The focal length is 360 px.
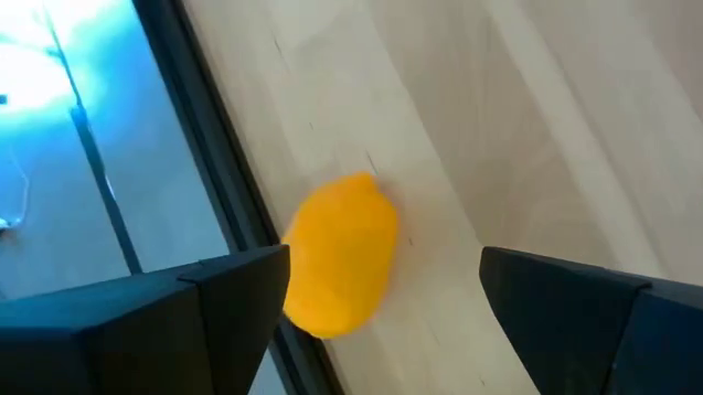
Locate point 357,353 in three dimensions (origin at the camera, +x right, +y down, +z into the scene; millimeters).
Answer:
(3, 83, 189)

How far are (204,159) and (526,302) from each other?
0.183 m

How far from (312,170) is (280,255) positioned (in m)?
0.101

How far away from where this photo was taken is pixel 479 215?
163mm

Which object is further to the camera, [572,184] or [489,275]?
[572,184]

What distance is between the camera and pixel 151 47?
0.724 ft

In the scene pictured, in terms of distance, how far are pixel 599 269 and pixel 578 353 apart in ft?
0.059

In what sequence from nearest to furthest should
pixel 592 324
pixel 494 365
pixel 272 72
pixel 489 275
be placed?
pixel 592 324 → pixel 489 275 → pixel 494 365 → pixel 272 72

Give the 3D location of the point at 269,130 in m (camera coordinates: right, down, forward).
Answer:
(-0.047, -0.039, 0.207)

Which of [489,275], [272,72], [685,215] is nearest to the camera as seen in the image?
[489,275]

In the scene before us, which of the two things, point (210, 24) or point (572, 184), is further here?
point (210, 24)

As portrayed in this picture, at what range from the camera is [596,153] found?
0.475 feet

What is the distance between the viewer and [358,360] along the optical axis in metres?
0.188

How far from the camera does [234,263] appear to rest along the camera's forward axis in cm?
8.2

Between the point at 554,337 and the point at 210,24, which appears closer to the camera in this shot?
the point at 554,337

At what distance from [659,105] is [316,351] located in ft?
0.633

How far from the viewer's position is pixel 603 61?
0.143m

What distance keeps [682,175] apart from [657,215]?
0.056 ft

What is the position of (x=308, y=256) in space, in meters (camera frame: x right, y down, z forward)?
(-0.018, 0.025, 0.152)

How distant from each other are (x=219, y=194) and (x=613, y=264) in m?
0.195

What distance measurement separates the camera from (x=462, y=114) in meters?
0.165

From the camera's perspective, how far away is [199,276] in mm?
67

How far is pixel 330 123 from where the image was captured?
192 millimetres
